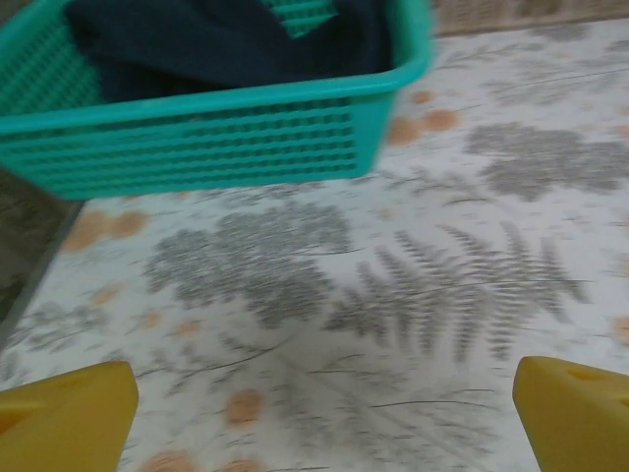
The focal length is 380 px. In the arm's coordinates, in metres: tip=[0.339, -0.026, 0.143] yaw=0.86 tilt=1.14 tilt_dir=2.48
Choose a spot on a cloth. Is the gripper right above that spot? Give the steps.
Cloth: at (151, 48)
Where the gripper would land: (356, 463)
Offset right in the picture ≈ -0.115 m
Offset up in the picture ≈ 0.231 m
Picture right, in the arm's axes = (cos(yaw), sin(yaw)) = (cos(0.86), sin(0.86)) = (0.652, 0.758)
Picture up, in the arm's axes = (-sin(yaw), cos(yaw)) = (-0.758, 0.652)
Move = offset right × picture right + offset up × picture up = -0.115 × (0.652, 0.758) + 0.231 × (-0.758, 0.652) = (-0.250, 0.063) m
Target = tip + move = (0.339, -0.026) + (-0.250, 0.063) = (0.089, 0.037) m
Distance to move = √((-0.250)² + 0.063²) = 0.258 m
Lined up (within 0.02 m)? 0.258 ≥ 0.02, so no
